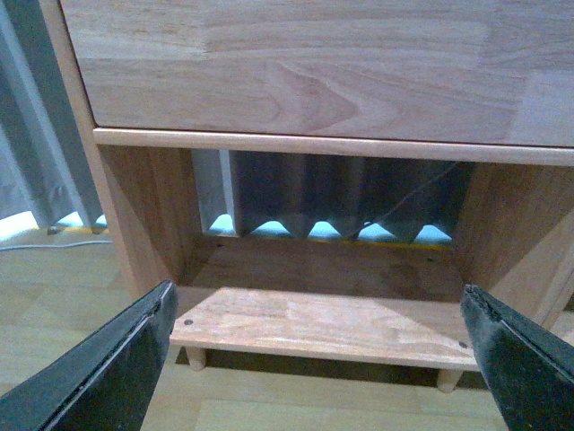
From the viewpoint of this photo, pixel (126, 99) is 35 centimeters away.
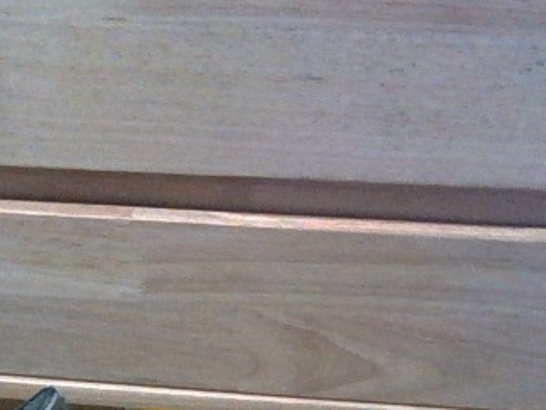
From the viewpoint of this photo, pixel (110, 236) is 40 centimeters away.
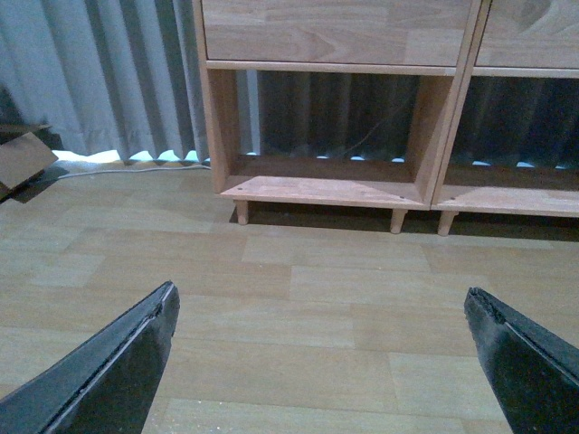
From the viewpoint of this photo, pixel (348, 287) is 88 centimeters away.
